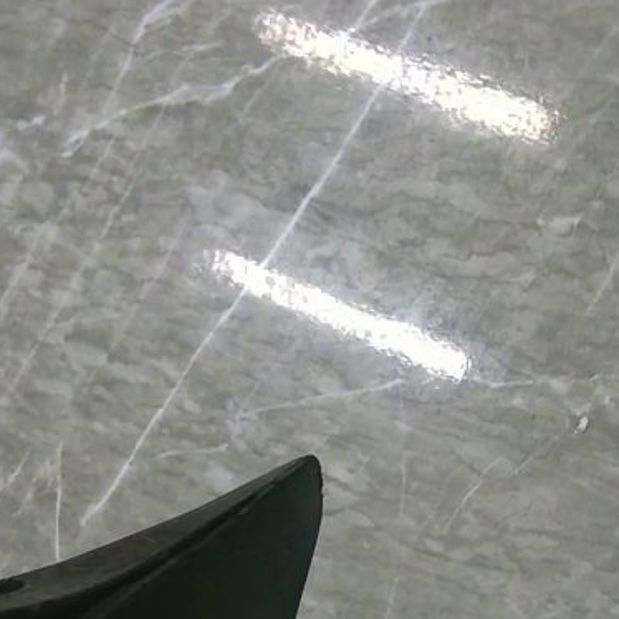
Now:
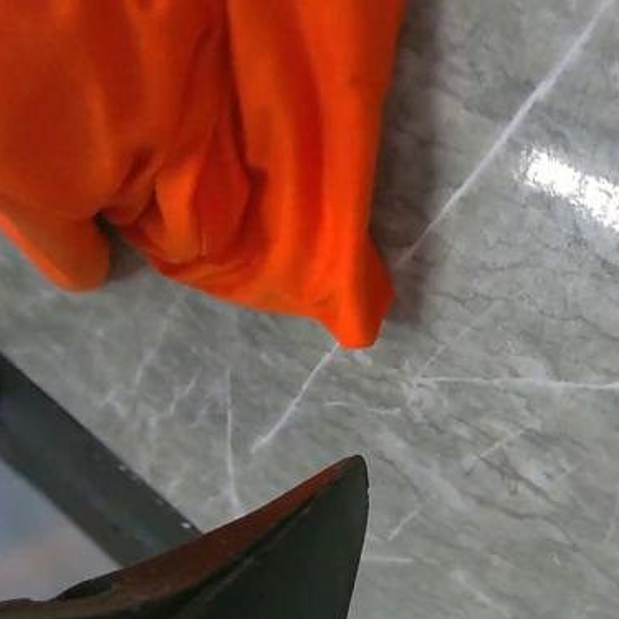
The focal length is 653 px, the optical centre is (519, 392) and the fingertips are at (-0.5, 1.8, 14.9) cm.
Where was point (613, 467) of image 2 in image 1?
[395, 450]
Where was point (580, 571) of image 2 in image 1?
[384, 548]
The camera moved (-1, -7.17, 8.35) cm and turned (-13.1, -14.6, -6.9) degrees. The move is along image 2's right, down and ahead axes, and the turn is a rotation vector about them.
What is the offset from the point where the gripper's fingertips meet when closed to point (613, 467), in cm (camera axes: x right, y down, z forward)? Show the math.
Match in image 1: (395, 450)
Lens distortion: small
Without the rotation = (395, 450) rotated by (13.1, 14.6, 6.9) degrees = (566, 295)
Disparity in y = 295 - 467 = -172 px
Pixels from centre = 295 - 392 = -97 px
Depth = (focal length * move down - pixels from centre * move ahead) / disparity = (653 * (-7.17) - (-97) * 8.35) / (-172) = (-4682.01 - (-809.95)) / (-172) = -3872.06 / (-172) = 22.5 cm
Right of the camera = (x - centre x) * depth / focal length = (613 - 519) * 22.5 / 653 = 3.2 cm
Down from the camera = (y - centre y) * depth / focal length = (467 - 392) * 22.5 / 653 = 2.6 cm
Offset = (right, down, depth) - fingertips = (3.2, 2.6, 22.5) - (-0.5, 1.8, 14.9) = (3.7, 0.8, 7.6) cm
Between the fingers? no
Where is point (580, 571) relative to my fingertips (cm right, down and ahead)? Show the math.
Match in image 1: (384, 548)
Lens distortion: small
Without the rotation = (384, 548) rotated by (13.1, 14.6, 6.9) degrees = (546, 387)
Disparity in y = 387 - 571 = -184 px
Pixels from centre = 387 - 392 = -5 px
Depth = (focal length * move down - pixels from centre * move ahead) / disparity = (653 * (-7.17) - (-5) * 8.35) / (-184) = (-4682.01 - (-41.75)) / (-184) = -4640.26 / (-184) = 25.2 cm
Right of the camera = (x - centre x) * depth / focal length = (580 - 519) * 25.2 / 653 = 2.4 cm
Down from the camera = (y - centre y) * depth / focal length = (571 - 392) * 25.2 / 653 = 6.9 cm
Offset = (right, down, depth) - fingertips = (2.4, 6.9, 25.2) - (-0.5, 1.8, 14.9) = (2.9, 5.1, 10.3) cm
Between the fingers? no
